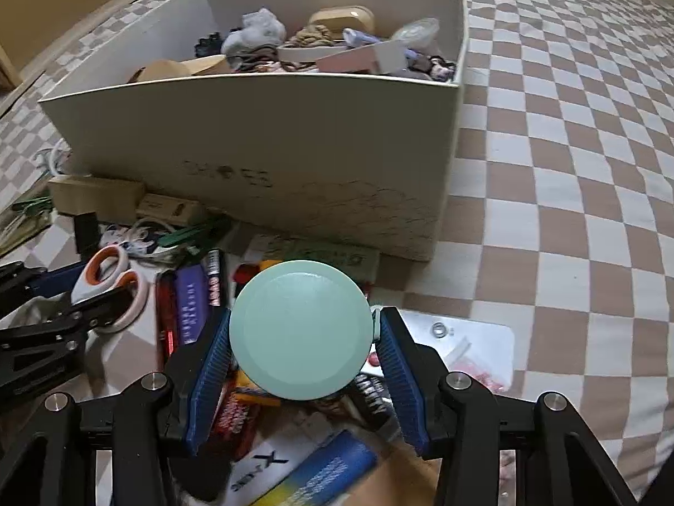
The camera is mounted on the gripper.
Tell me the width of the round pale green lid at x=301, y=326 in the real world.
4.7 cm

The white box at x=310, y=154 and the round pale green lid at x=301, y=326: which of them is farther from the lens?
the white box

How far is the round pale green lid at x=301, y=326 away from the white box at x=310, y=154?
8.0 cm

